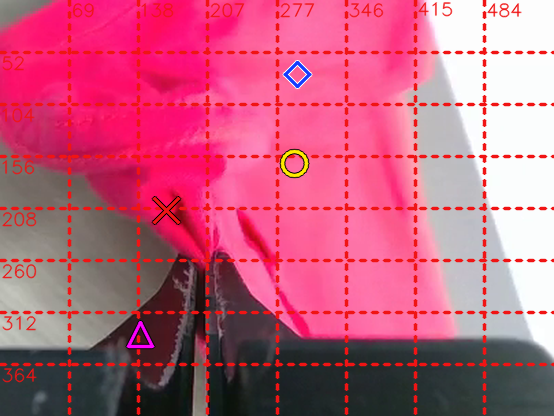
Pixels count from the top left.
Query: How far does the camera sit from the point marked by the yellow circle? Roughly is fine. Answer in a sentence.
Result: The camera's distance to the point marked by the yellow circle comes out to 34 centimeters.
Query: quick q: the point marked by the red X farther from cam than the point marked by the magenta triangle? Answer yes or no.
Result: yes
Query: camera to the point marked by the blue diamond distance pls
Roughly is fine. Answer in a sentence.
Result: The distance from the camera to the point marked by the blue diamond is 33 centimeters.
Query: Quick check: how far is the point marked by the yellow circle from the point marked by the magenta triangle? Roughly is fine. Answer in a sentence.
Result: The point marked by the yellow circle and the point marked by the magenta triangle sit about 26 centimeters from each other.
